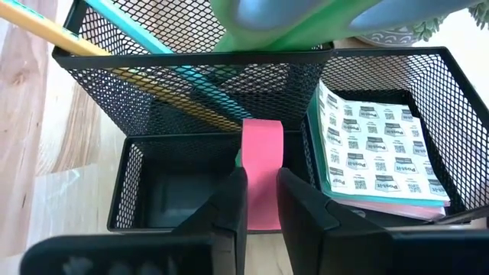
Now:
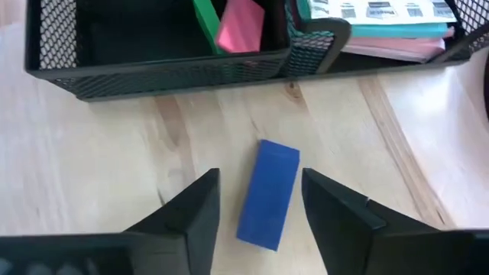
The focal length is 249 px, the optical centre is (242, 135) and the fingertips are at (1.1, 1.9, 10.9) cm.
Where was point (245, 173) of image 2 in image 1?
out of view
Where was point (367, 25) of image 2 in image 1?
[377, 196]
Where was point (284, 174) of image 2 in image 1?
out of view
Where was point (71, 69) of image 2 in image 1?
[131, 228]
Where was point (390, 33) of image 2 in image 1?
[396, 203]
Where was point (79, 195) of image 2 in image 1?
out of view
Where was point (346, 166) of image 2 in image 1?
out of view
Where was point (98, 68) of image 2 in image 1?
[151, 229]
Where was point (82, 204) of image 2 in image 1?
out of view
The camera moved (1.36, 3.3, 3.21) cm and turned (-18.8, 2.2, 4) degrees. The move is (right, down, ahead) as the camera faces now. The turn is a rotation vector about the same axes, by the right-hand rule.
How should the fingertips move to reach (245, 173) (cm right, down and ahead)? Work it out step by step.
Match in image 1: out of view, so can't triangulate
Depth ≈ 12.5 cm
Right of the camera = (x - centre x) * depth / focal length = (245 - 242) * 12.5 / 249 = 0.2 cm
Down from the camera = (y - centre y) * depth / focal length = (173 - 135) * 12.5 / 249 = 1.9 cm
From the fingertips = (right, down, depth) - fingertips = (0.2, 1.9, 12.5) - (1.1, 1.9, 10.9) = (-0.9, 0.0, 1.6) cm
If I closed now, would that point be between the fingertips? maybe
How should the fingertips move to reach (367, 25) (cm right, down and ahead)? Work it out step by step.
Match in image 1: (377, 196)
Lens distortion: small
Corrected for the turn = (377, 196) rotated by (18.8, -2.2, -4) degrees = (363, 104)
Disparity in y = 104 - 25 = 79 px
Pixels from centre = 104 - 135 = -31 px
Depth = (focal length * move down - pixels from centre * move ahead) / disparity = (249 * 3.3 - (-31) * 3.21) / 79 = (821.7 - (-99.51)) / 79 = 921.21 / 79 = 11.7 cm
Right of the camera ≈ 6.0 cm
Down from the camera ≈ -5.3 cm
From the fingertips = (right, down, depth) - fingertips = (6.0, -5.3, 11.7) - (1.1, 1.9, 10.9) = (4.9, -7.2, 0.8) cm
If I closed now, would that point be between the fingertips? no
